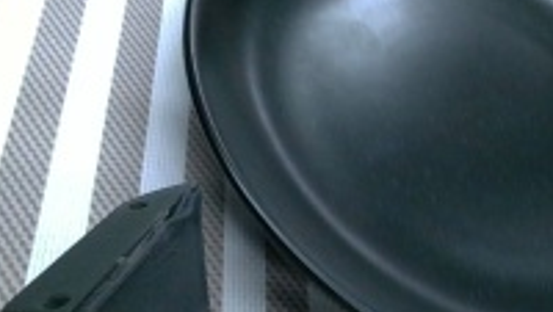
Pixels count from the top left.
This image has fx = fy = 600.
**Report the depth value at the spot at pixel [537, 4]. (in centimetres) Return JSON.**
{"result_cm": 25.2}

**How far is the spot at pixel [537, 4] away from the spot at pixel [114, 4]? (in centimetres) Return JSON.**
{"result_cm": 17.2}

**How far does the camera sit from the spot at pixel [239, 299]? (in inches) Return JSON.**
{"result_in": 6.2}

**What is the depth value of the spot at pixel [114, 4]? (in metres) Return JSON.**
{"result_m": 0.208}

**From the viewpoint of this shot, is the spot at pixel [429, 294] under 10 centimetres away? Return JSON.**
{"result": false}

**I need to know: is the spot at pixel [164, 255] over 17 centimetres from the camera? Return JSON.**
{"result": false}

